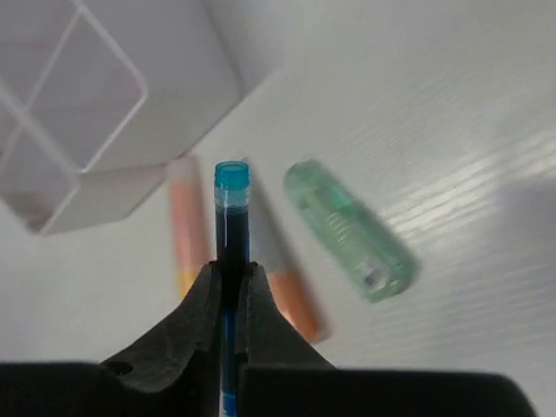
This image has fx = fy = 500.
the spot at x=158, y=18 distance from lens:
10.6 inches
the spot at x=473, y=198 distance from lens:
8.6 inches
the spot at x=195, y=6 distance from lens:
11.7 inches
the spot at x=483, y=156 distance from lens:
8.4 inches
